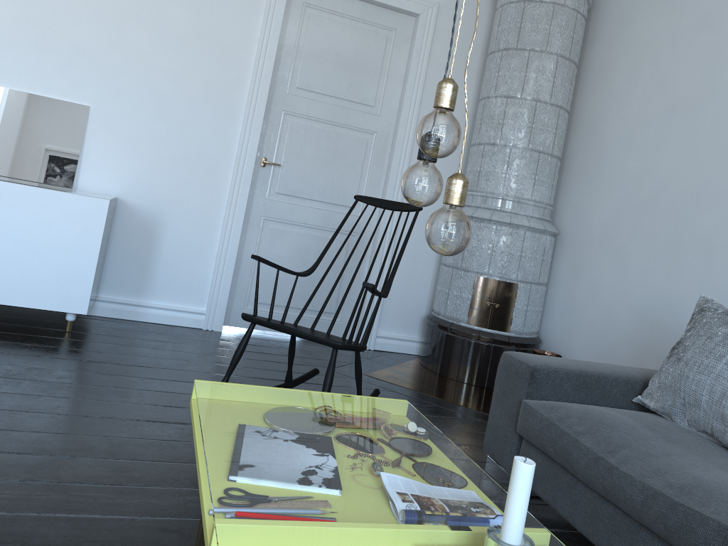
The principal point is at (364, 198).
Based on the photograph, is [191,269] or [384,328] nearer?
[191,269]

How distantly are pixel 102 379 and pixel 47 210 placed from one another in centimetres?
102

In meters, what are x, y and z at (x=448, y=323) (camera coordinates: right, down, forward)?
(0.54, 0.79, 3.99)

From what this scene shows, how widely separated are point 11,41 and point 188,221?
1.45 metres

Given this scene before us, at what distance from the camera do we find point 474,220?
13.1ft

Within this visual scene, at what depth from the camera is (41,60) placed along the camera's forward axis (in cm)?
368

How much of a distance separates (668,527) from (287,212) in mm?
3022

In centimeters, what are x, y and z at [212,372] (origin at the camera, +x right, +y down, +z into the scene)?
(-75, 86, 310)

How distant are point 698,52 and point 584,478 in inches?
96.1

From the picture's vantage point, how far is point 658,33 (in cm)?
363

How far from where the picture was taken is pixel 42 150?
3.66m

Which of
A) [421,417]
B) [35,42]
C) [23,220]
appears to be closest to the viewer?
[23,220]

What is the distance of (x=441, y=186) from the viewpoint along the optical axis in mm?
1086

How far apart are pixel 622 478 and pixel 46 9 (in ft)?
12.3

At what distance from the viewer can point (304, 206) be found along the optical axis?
423 cm

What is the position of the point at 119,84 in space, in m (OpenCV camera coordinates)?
(-1.49, -0.69, 3.81)

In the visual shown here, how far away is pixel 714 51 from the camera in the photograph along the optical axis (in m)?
3.22

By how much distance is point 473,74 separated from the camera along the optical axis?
452 cm

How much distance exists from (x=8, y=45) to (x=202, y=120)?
1.15 meters

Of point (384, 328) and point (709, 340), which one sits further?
point (384, 328)

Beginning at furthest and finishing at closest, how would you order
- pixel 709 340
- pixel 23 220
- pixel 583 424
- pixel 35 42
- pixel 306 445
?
pixel 306 445 → pixel 35 42 → pixel 23 220 → pixel 709 340 → pixel 583 424

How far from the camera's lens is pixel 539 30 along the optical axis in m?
3.98

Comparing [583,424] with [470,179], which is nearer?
[583,424]
